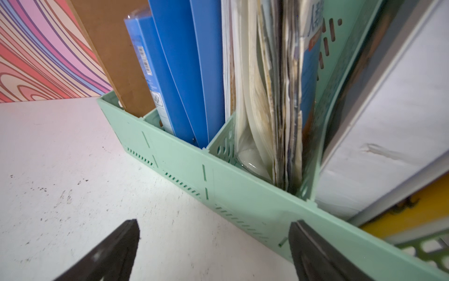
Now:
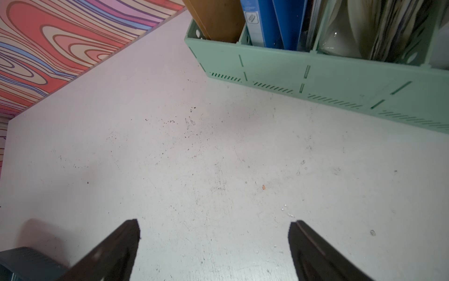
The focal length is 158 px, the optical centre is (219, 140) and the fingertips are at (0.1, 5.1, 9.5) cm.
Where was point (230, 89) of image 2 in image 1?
[141, 172]
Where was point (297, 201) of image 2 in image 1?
out of view
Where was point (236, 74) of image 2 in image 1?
[147, 155]
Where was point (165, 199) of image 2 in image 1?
out of view
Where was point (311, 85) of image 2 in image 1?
[214, 192]
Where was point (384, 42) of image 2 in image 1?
[281, 167]
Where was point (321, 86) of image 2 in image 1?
[224, 197]
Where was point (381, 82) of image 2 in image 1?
[275, 210]
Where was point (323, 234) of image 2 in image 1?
out of view
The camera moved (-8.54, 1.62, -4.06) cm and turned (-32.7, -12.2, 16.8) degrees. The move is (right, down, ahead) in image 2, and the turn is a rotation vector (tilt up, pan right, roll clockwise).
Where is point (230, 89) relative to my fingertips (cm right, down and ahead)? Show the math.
Match in image 1: (141, 172)
Lens distortion: small
With the camera's turn undone = (141, 172) rotated by (32.7, 12.2, -16.8) degrees = (177, 97)
Parallax in x = 177 - 230 = -53 px
Pixels from centre = 177 - 219 = -42 px
Depth = (focal length * move right - pixels from centre * move ahead) / parallax = (158 * (-8.54) - (-42) * (-4.06)) / (-53) = (-1349.32 - 170.52) / (-53) = -1519.84 / (-53) = 28.7 cm
Right of the camera ≈ 2.2 cm
Down from the camera ≈ -8.7 cm
From the fingertips = (right, down, depth) - fingertips = (2.2, -8.7, 28.7) - (0.1, 5.1, 9.5) = (2.1, -13.8, 19.2) cm
Between the fingers? no
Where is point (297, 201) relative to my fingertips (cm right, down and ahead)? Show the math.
Match in image 1: out of view, so can't triangulate
Depth by eye ≈ 21.8 cm
Right of the camera ≈ 10.8 cm
Down from the camera ≈ 7.9 cm
From the fingertips = (right, down, depth) - fingertips = (10.8, 7.9, 21.8) - (0.1, 5.1, 9.5) = (10.7, 2.8, 12.3) cm
Between the fingers? no
